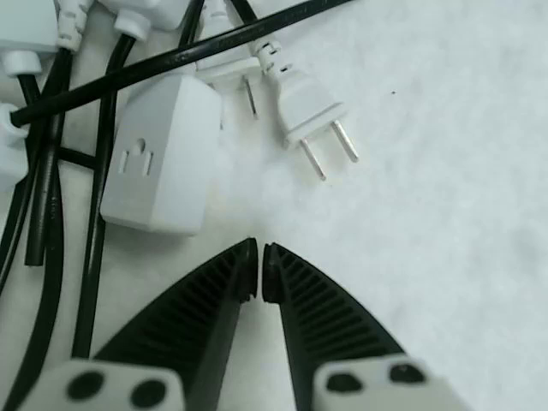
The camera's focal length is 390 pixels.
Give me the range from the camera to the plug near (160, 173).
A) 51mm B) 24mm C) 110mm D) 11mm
C) 110mm
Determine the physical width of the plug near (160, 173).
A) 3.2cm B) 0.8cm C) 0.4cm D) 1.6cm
A) 3.2cm
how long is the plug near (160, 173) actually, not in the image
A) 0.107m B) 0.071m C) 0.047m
C) 0.047m
